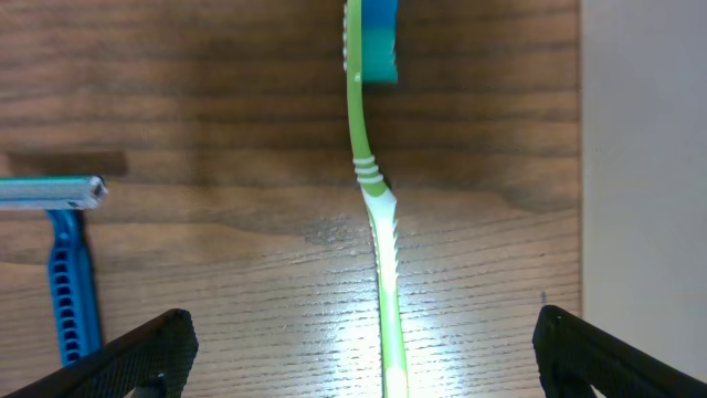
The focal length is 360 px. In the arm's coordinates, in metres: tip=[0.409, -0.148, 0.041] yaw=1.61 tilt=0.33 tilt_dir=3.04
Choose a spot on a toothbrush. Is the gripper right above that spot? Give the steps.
Toothbrush: pixel (369, 37)
Where the gripper would land: (347, 269)
Error right in the image ≈ 0.006 m
Error up in the image ≈ 0.085 m
Image right, in the arm's axes = (cos(yaw), sin(yaw)) = (cos(1.61), sin(1.61)) = (-0.039, 0.999)
Image up, in the arm's axes = (-sin(yaw), cos(yaw)) = (-0.999, -0.039)
Move = error right * image right + error up * image up = 0.006 * (-0.039, 0.999) + 0.085 * (-0.999, -0.039) = (-0.085, 0.003) m
New position = tip + move = (0.409, -0.148) + (-0.085, 0.003) = (0.324, -0.145) m
Distance to move = sqrt((-0.085)^2 + 0.003^2) = 0.085 m
Lined up (within 0.02 m)? 0.085 >= 0.02, so no
